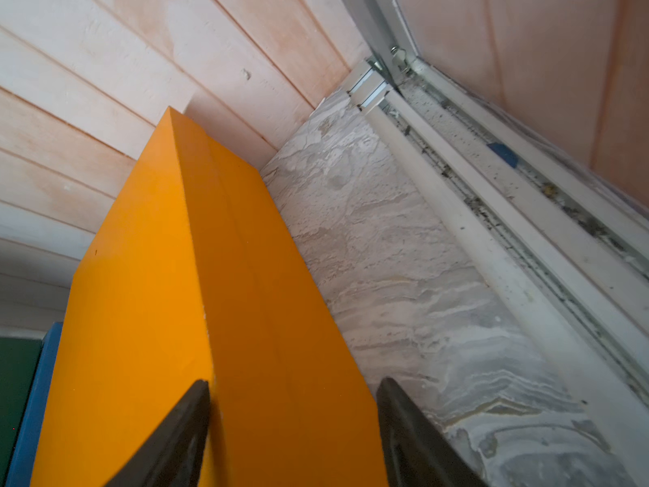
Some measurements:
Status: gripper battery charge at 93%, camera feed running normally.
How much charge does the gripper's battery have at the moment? The gripper's battery is at 93%.
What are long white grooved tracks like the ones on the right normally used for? Guiding a sliding door or window
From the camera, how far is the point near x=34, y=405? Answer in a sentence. The distance between the lens and the point near x=34, y=405 is 273 mm.
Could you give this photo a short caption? Orange block beside a sliding track
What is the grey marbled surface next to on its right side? It is next to a dirty white track with grooves.
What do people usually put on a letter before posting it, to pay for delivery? A postage stamp
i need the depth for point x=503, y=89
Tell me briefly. Point x=503, y=89 appears at a camera distance of 215 mm.
